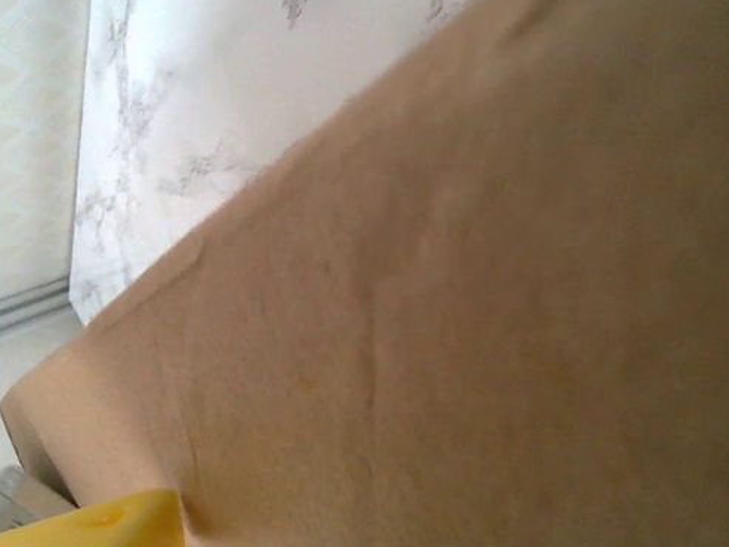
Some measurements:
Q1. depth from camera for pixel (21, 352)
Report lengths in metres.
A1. 0.699 metres.

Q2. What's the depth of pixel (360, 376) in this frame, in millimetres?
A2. 65 millimetres.

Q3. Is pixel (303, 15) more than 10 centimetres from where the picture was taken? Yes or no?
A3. Yes.

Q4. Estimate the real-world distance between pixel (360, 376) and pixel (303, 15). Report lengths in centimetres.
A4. 22.5 centimetres.

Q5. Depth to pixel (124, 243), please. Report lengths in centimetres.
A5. 49.7 centimetres.

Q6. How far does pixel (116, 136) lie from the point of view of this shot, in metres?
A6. 0.435 metres.

